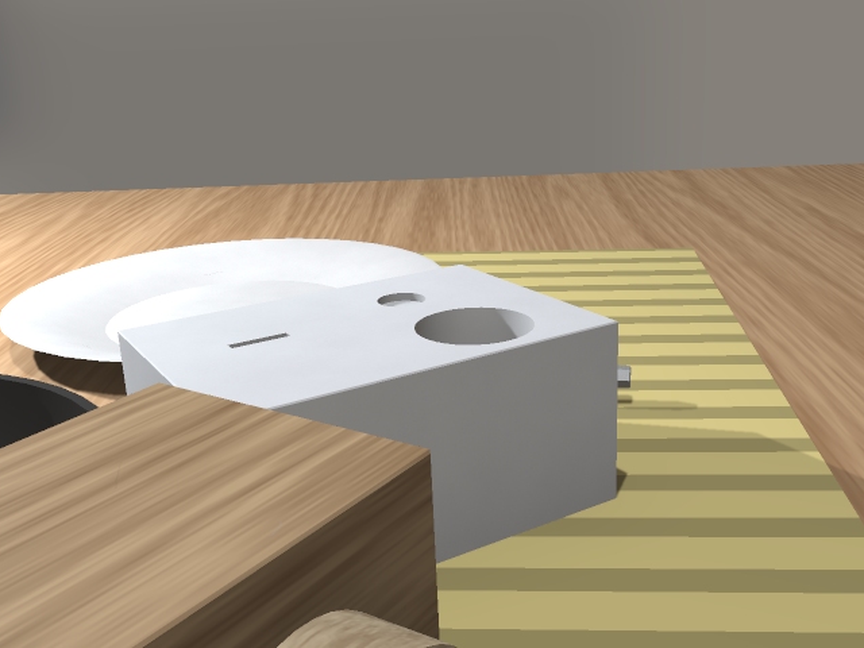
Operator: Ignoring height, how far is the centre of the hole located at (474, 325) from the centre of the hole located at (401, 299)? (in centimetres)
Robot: 4.3
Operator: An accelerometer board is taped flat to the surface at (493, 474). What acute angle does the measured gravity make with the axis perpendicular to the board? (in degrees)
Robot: 90
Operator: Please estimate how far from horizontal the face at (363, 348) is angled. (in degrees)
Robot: 0
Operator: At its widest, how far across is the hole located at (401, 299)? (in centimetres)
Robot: 1.8
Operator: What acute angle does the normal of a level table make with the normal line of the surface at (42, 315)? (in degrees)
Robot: 17
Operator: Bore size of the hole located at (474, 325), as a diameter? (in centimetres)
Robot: 4.1
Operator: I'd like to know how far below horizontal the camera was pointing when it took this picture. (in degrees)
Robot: 18
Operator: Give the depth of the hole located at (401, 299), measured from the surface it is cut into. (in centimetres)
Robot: 0.3
